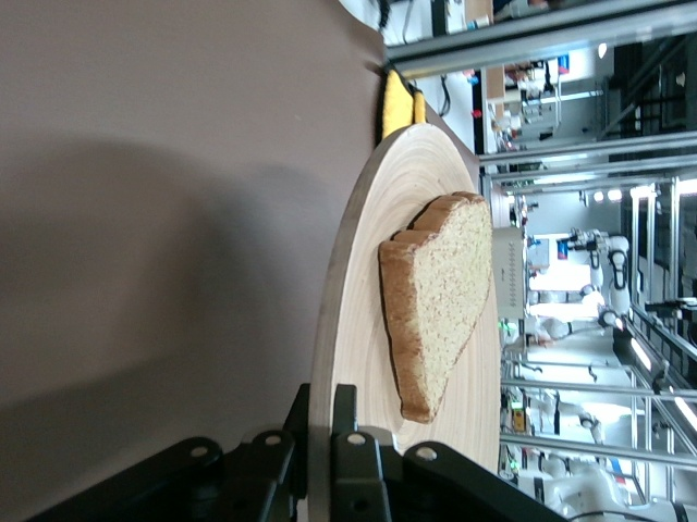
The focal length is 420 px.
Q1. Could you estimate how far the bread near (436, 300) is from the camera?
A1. 23.8 centimeters

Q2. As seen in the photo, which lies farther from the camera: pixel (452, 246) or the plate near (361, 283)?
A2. Pixel (452, 246)

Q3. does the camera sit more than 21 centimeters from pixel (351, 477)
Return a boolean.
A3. False

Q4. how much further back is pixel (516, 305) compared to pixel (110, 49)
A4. 90.5 centimeters

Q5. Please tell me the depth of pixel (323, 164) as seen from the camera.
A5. 41.1 centimeters

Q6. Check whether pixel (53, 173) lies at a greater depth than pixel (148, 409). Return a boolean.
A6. False

